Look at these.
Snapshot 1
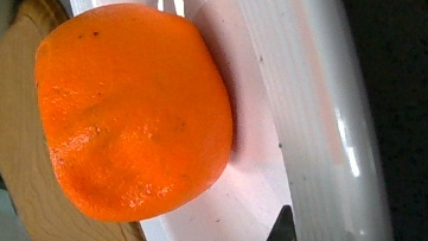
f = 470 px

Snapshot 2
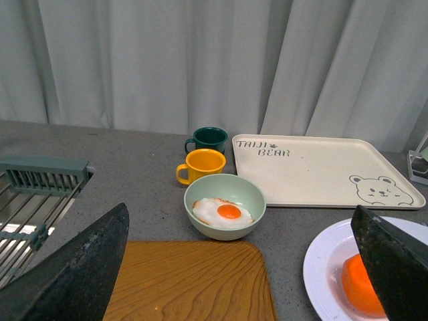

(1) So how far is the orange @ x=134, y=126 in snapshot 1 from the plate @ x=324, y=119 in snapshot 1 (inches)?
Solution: ~3.6 inches
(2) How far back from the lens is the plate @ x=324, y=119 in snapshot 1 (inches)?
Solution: ~2.4 inches
